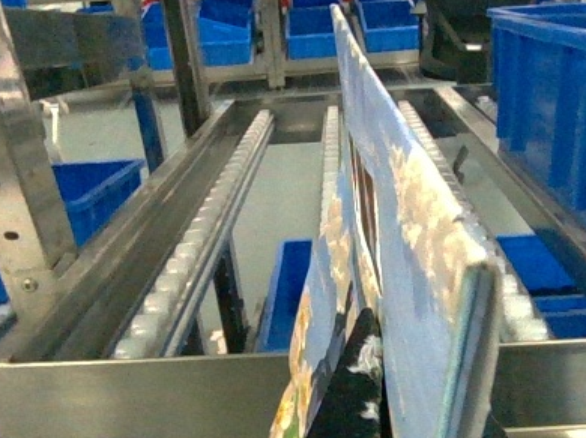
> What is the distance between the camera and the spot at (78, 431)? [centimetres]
44.9 centimetres
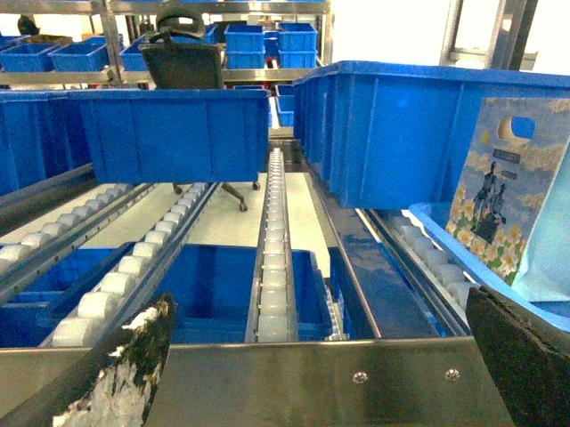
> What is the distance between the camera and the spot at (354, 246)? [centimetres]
34.4 centimetres
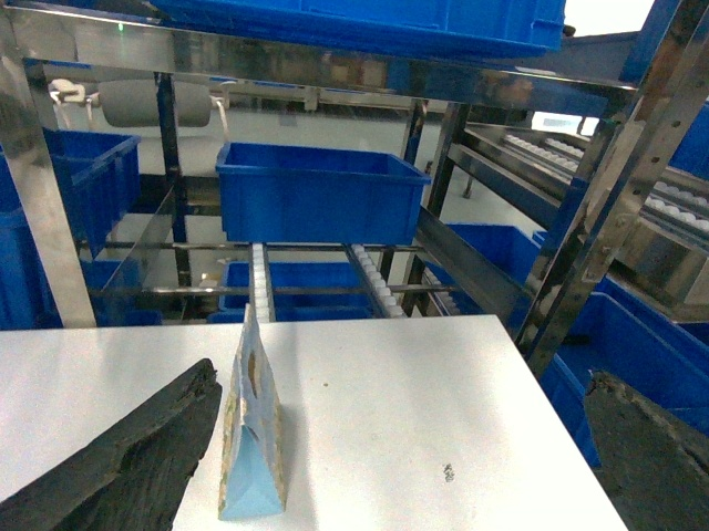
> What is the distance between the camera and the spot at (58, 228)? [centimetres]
46.2 centimetres
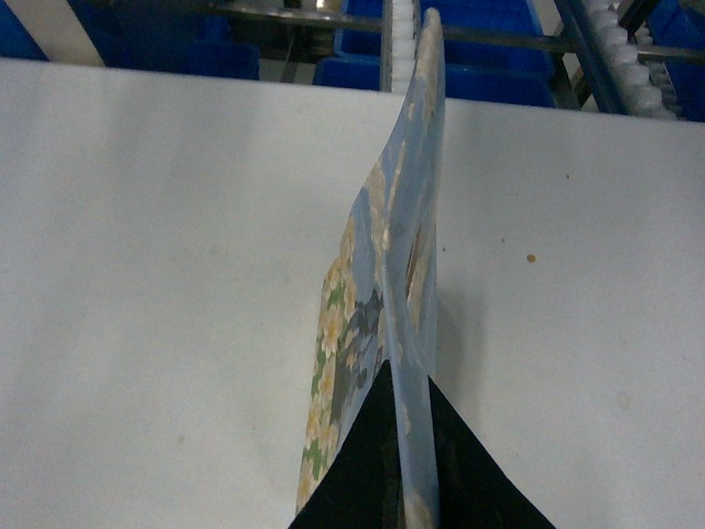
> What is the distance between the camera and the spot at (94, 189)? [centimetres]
25.2 centimetres
